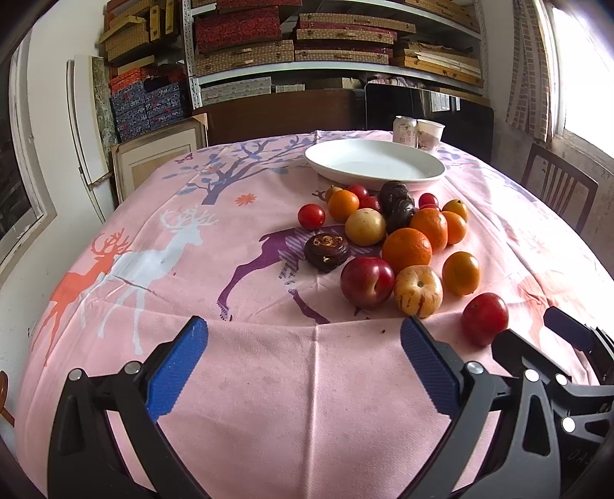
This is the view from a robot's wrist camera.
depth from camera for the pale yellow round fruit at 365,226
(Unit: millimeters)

227mm

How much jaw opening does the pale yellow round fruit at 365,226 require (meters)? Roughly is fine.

0.04m

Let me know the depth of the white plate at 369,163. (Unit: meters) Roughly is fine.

0.43m

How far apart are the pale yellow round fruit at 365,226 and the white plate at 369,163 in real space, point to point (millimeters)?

263mm

